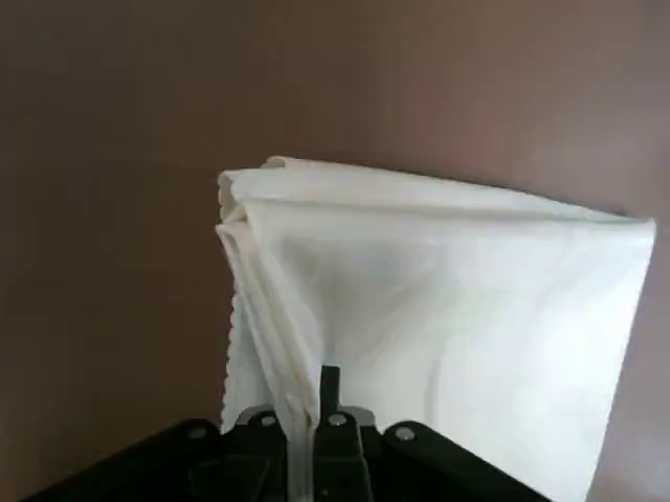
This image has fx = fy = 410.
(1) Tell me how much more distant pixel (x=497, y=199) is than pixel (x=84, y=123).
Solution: 94 millimeters
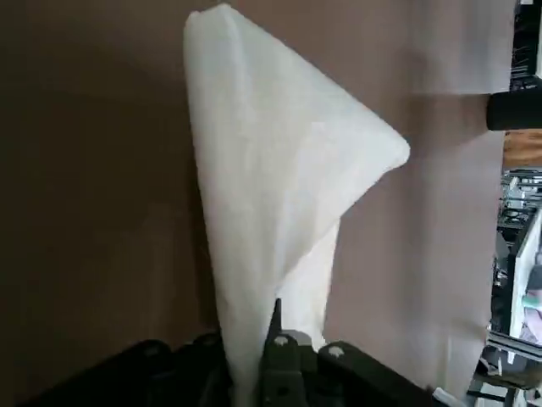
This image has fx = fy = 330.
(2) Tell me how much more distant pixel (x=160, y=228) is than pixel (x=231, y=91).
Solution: 69 millimeters
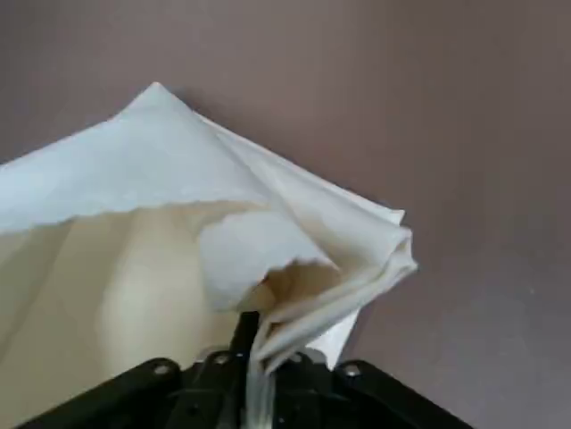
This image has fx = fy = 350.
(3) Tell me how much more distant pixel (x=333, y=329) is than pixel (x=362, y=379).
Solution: 119 millimeters
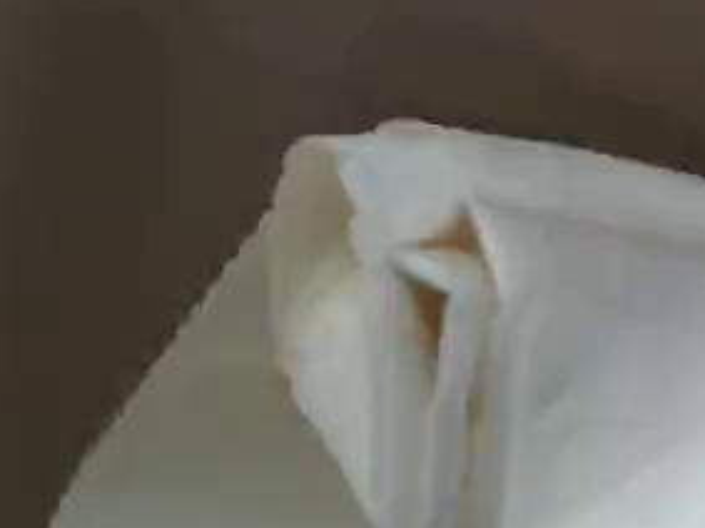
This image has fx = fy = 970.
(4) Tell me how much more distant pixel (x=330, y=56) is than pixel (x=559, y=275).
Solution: 73 millimeters
